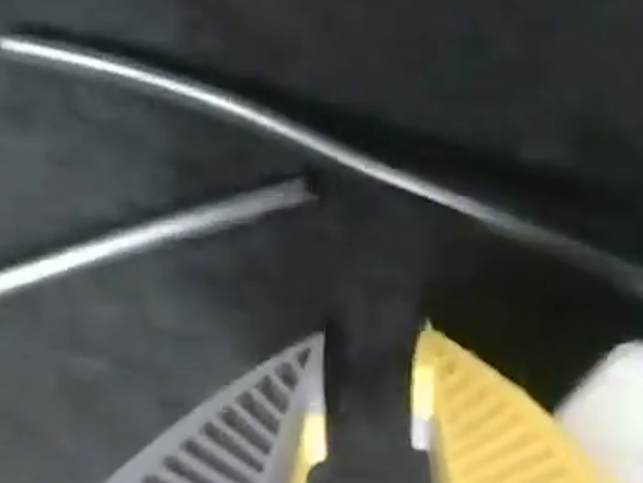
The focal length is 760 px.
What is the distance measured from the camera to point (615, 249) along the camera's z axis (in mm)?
108

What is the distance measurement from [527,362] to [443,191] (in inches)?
1.23

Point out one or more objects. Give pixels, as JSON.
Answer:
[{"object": "black cable", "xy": [409, 183]}]

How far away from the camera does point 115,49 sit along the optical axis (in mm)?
116

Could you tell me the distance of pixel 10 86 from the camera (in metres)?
0.121

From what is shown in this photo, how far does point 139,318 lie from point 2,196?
0.029 metres

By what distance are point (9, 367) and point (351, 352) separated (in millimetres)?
61

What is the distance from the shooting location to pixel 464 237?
0.114 meters

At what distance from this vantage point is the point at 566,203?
0.356 feet

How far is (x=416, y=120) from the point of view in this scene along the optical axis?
110mm

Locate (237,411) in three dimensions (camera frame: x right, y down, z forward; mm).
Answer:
(-12, 24, 108)

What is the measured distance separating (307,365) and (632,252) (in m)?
0.052

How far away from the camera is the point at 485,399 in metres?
0.102

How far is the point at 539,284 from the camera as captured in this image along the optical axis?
0.113 metres

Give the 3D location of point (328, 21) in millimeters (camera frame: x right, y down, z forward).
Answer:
(1, -31, 108)
